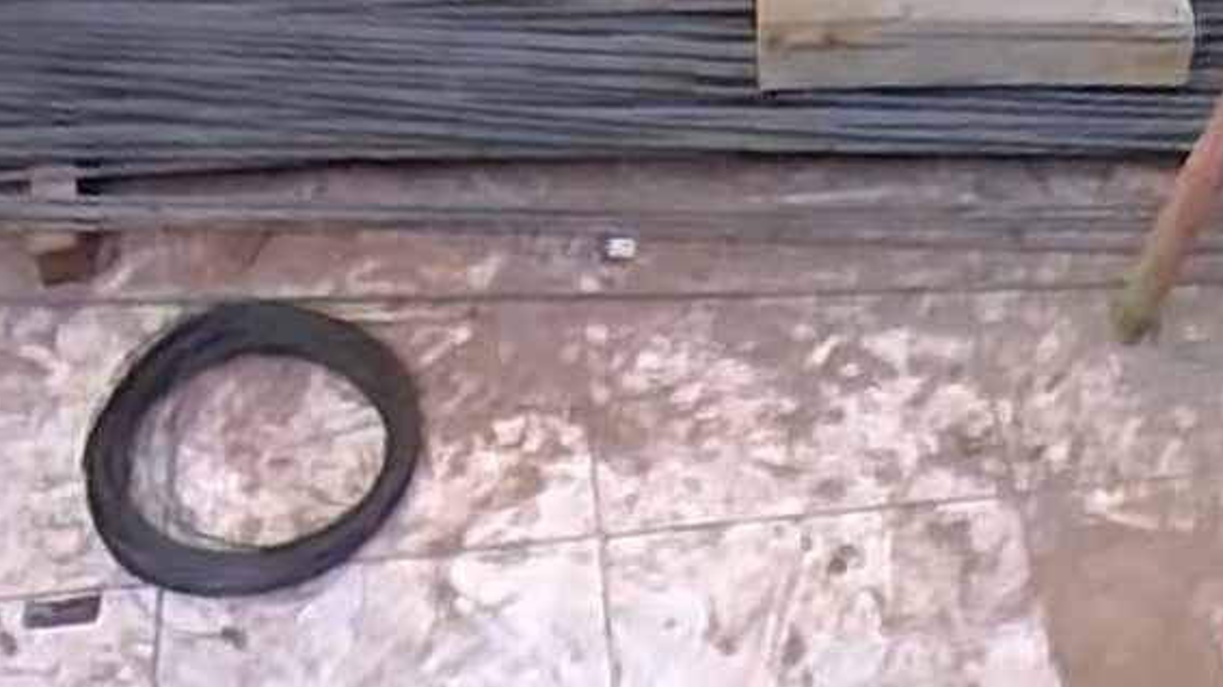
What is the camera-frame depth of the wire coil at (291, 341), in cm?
164.1
